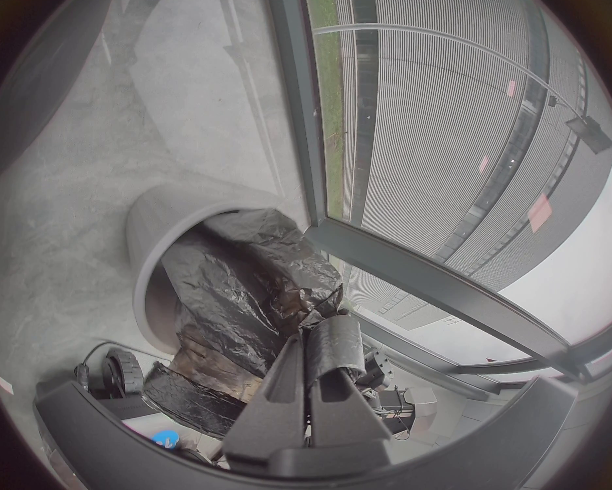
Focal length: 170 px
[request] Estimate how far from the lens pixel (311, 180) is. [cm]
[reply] 63.3 cm.
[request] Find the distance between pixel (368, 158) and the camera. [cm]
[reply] 51.9 cm.
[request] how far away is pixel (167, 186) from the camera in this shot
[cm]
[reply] 26.4 cm.
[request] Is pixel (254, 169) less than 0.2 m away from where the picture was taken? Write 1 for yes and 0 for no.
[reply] 0
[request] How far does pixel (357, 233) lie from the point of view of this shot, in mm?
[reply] 807 mm.
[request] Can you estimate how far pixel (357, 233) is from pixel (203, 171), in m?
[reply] 0.690 m.
